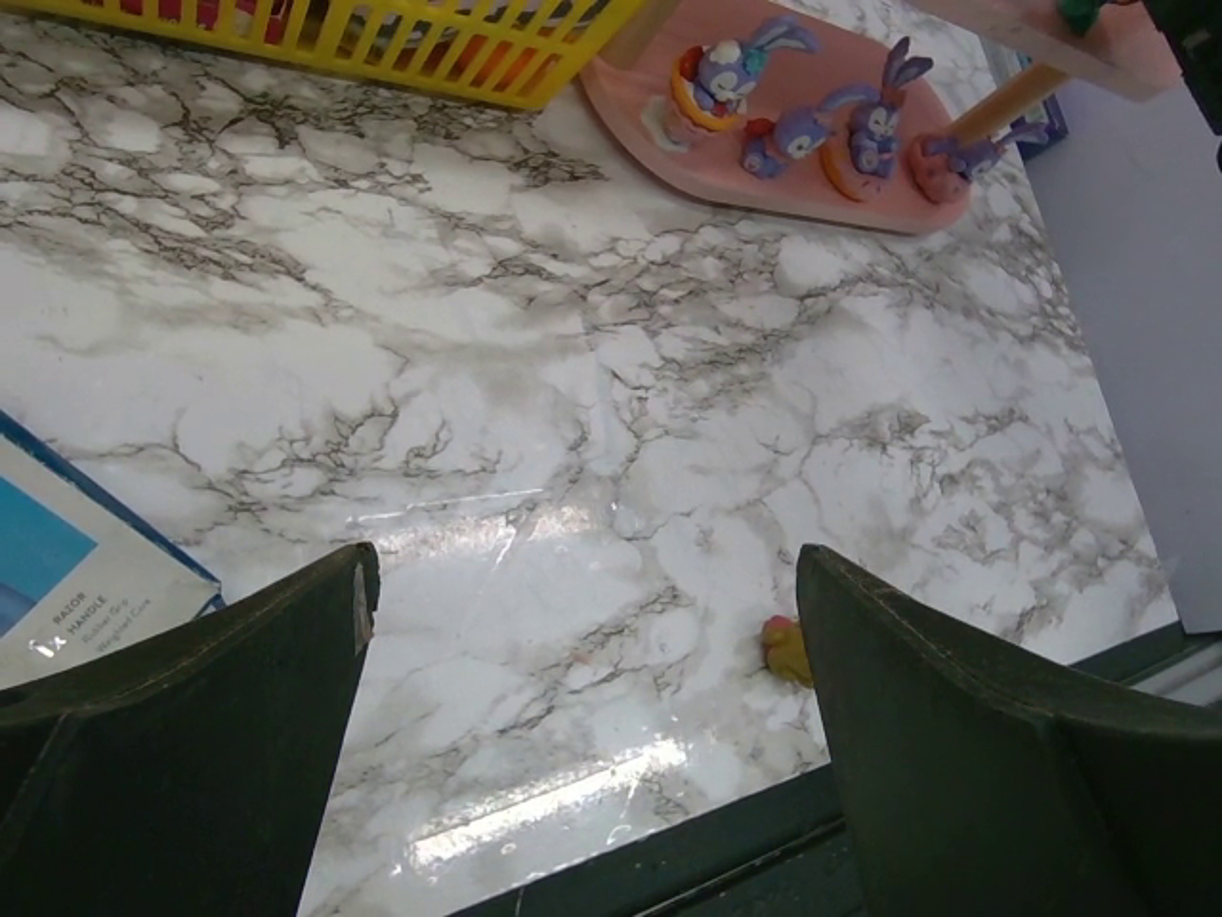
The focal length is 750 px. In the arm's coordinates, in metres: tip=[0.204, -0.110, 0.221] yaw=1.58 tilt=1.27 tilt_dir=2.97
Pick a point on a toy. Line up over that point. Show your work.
Toy: at (787, 660)
Where the gripper would land: (355, 655)
Gap right in the image ≈ 0.227 m
Gap up in the image ≈ 0.006 m
Image right, in the arm's axes = (cos(yaw), sin(yaw)) = (cos(1.58), sin(1.58)) = (-0.009, 1.000)
Image up, in the arm's axes = (-sin(yaw), cos(yaw)) = (-1.000, -0.009)
Move = gap right * image right + gap up * image up = 0.227 * (-0.009, 1.000) + 0.006 * (-1.000, -0.009) = (-0.008, 0.227) m
Goal = tip + move = (0.204, -0.110) + (-0.008, 0.227) = (0.196, 0.117) m
Distance to move = sqrt((-0.008)^2 + 0.227^2) = 0.227 m
Lined up already (within 0.02 m)? 0.227 >= 0.02, so no
